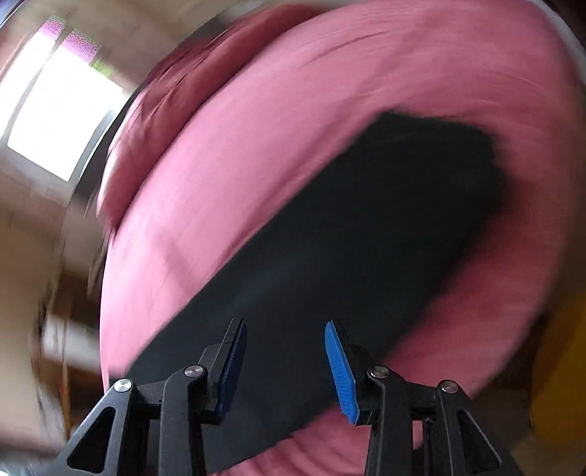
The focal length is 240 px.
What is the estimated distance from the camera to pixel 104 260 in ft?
4.881

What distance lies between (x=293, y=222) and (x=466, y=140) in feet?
0.644

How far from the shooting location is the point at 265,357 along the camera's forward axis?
7.52 inches

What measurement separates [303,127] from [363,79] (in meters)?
0.130

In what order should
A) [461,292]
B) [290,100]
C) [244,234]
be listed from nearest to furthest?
[461,292]
[244,234]
[290,100]

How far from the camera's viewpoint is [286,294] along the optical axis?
0.211 meters

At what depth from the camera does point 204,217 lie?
1.264ft

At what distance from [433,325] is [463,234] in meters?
0.069

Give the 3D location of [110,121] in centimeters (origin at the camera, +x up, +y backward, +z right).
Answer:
(96.4, -133.9, -140.3)

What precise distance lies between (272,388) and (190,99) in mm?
1128

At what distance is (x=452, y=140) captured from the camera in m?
0.179

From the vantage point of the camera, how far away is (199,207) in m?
0.413

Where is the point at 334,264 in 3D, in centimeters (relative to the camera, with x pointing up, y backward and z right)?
(-2.2, -19.8, 3.4)

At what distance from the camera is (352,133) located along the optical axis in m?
0.268

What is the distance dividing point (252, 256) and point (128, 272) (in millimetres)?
545

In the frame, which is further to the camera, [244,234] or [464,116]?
[244,234]

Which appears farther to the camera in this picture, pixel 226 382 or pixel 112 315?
pixel 112 315

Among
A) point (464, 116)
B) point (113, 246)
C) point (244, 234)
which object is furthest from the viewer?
point (113, 246)

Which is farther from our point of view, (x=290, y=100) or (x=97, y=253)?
(x=97, y=253)

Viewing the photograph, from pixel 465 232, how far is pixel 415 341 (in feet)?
0.282

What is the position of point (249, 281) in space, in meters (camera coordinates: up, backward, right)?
(-0.044, -0.245, -0.045)

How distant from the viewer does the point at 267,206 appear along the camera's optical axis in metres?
0.295

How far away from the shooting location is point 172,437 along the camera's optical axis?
43 mm
